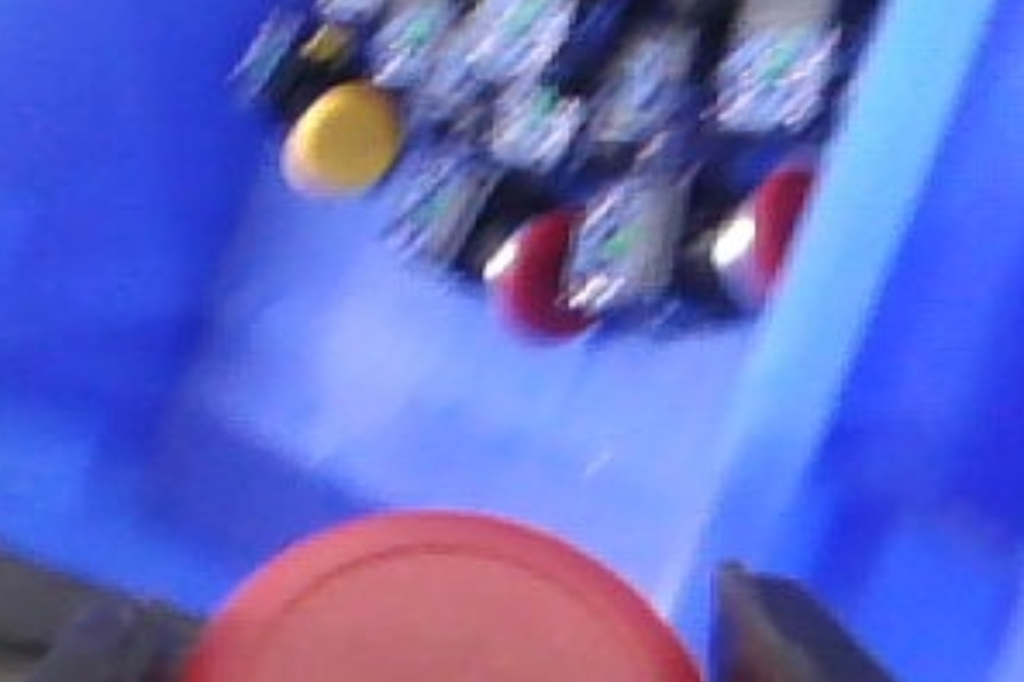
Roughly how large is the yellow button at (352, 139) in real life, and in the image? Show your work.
True size ~ 4.0 cm
Edges: (287, 139), (401, 139)
Size in pixels = 401 - 287 = 114 px
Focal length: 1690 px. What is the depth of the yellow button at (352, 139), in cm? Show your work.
Depth = focal length * true size / size in pixels = 1690 * 4.0 / 114 = 59.3 cm
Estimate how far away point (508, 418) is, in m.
0.503
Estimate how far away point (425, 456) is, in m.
0.526
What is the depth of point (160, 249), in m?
0.627
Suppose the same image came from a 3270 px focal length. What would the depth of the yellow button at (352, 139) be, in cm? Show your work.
Depth = focal length * true size / size in pixels = 3270 * 4.0 / 114 = 114.7 cm
